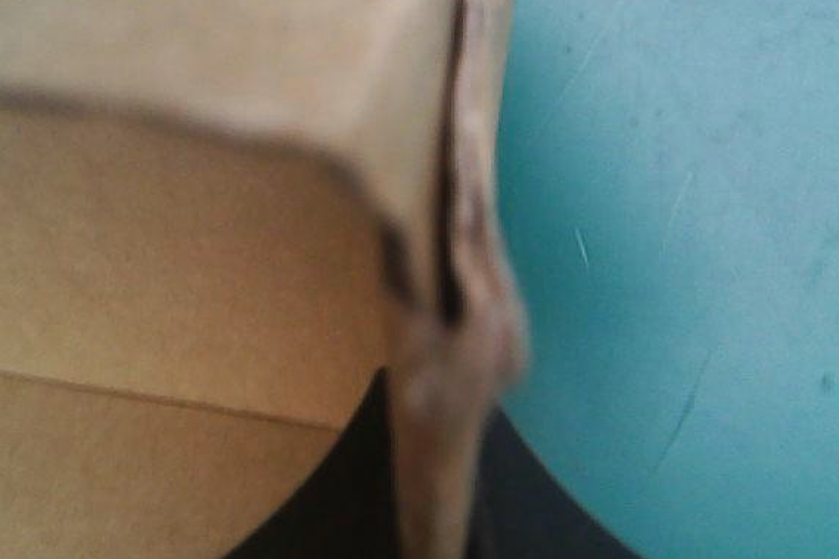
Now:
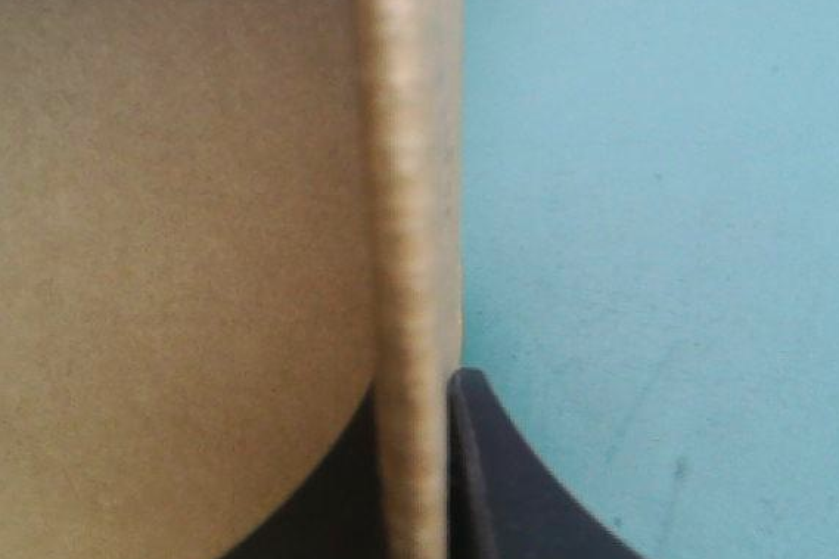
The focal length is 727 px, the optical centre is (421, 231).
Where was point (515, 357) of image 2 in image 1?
[621, 120]
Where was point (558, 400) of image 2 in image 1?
[703, 190]
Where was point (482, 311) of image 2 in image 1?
[556, 41]
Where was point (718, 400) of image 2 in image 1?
out of view
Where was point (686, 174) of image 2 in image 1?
out of view
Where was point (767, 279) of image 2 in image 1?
out of view
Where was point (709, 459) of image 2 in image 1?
out of view
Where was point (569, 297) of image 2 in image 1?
out of view
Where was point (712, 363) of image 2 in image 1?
out of view
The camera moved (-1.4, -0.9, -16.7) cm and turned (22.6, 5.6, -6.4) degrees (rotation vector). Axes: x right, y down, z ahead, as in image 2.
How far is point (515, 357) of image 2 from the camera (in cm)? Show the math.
Same point in image 1: (621, 120)
Lens distortion: small
Corrected for the turn = (621, 120) rotated by (-22.6, -5.6, 6.4) degrees = (544, 429)
Disparity in y = 429 - 357 = 72 px
Pixels from centre = 429 - 231 = 198 px
Depth = (focal length × move down - pixels from centre × move ahead) / disparity = (727 × (-0.9) - 198 × (-16.7)) / 72 = (-654.3 - (-3306.6)) / 72 = 2652.3 / 72 = 36.8 cm
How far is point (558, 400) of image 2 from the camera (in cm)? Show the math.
Same point in image 1: (703, 190)
Lens distortion: small
Corrected for the turn = (703, 190) rotated by (-22.6, -5.6, 6.4) degrees = (625, 513)
Disparity in y = 513 - 400 = 113 px
Pixels from centre = 513 - 231 = 282 px
Depth = (focal length × move down - pixels from centre × move ahead) / disparity = (727 × (-0.9) - 282 × (-16.7)) / 113 = (-654.3 - (-4709.4)) / 113 = 4055.1 / 113 = 35.9 cm
